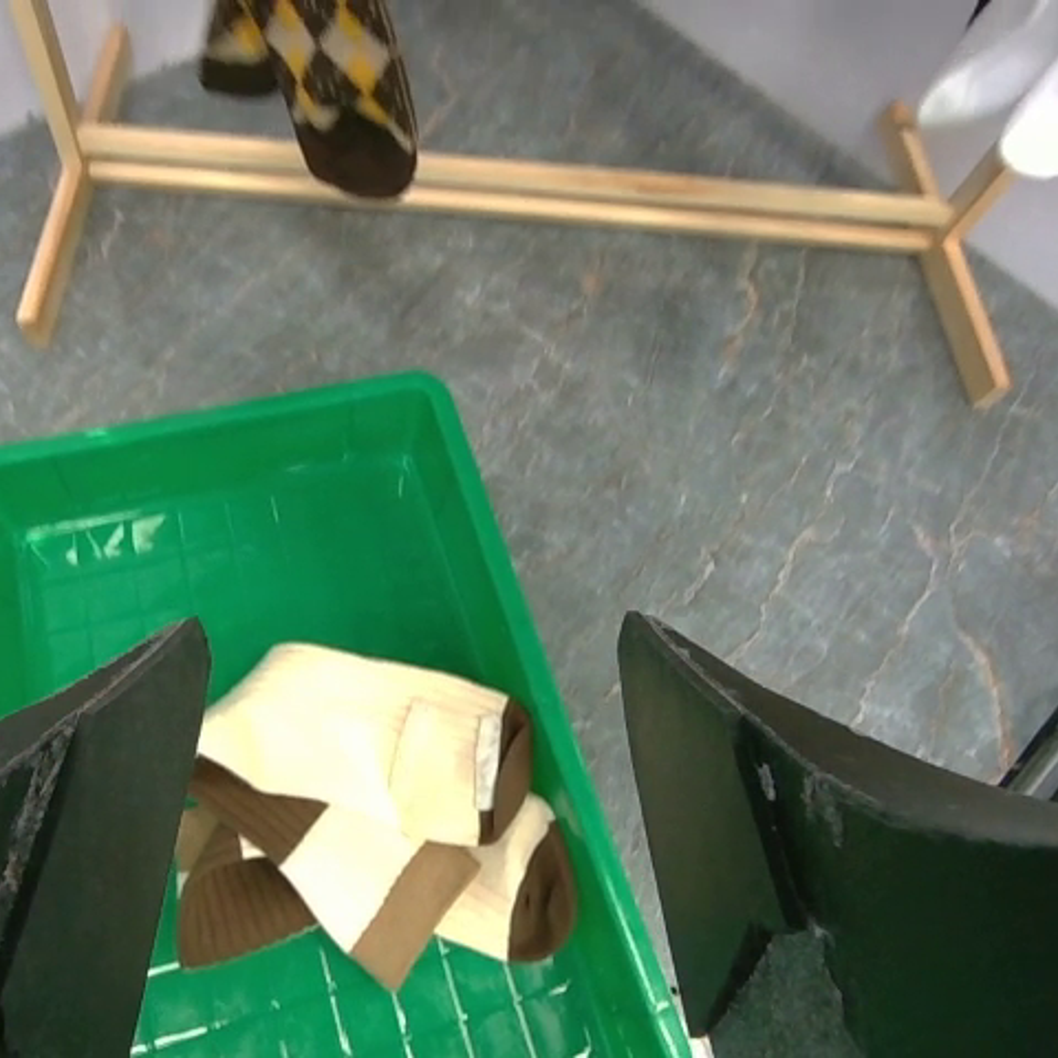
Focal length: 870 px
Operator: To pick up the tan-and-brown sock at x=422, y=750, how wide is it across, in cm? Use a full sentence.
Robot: The true width of the tan-and-brown sock at x=422, y=750 is 6.8 cm.
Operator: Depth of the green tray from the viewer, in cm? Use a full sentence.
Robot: From the lens, the green tray is about 47.2 cm away.
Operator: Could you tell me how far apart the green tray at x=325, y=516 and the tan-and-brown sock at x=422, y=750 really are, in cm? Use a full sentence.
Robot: In the real scene, the green tray at x=325, y=516 and the tan-and-brown sock at x=422, y=750 are separated by 14.5 cm, point to point.
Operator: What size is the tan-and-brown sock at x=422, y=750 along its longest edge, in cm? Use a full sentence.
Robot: Physically, the tan-and-brown sock at x=422, y=750 is about 13.7 cm in length.
